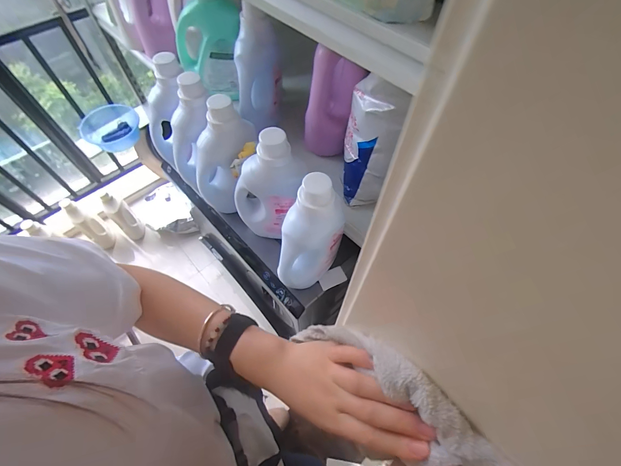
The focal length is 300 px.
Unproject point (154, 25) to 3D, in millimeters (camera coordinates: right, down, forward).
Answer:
(-503, -670, 966)

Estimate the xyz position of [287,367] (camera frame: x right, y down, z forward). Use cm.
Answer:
(-2.6, 14.6, 32.4)

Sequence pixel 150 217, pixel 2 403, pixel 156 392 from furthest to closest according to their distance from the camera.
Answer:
pixel 150 217, pixel 156 392, pixel 2 403

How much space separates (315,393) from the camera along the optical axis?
297 millimetres

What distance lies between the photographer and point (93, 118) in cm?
138.9

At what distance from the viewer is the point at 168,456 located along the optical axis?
239 mm

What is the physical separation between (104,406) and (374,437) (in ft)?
0.68

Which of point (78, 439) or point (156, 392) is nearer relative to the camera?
point (78, 439)

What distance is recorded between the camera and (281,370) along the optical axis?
12.82 inches

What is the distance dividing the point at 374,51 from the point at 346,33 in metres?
0.04

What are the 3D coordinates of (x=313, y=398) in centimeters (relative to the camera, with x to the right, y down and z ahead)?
(0.3, 16.4, 29.7)

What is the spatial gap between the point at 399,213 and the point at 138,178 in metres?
1.77

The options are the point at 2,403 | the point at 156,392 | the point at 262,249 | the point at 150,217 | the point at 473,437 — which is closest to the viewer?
the point at 2,403

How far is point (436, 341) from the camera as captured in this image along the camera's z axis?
565 mm

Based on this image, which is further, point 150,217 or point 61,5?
point 150,217

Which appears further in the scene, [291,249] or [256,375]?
[291,249]

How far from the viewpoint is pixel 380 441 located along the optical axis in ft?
0.79

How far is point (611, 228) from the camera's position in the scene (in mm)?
424

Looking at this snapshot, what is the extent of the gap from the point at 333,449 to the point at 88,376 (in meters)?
1.21

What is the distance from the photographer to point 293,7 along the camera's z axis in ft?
1.35

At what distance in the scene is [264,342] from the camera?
344 millimetres

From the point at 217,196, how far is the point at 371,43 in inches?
20.04

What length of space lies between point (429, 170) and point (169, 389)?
0.47m
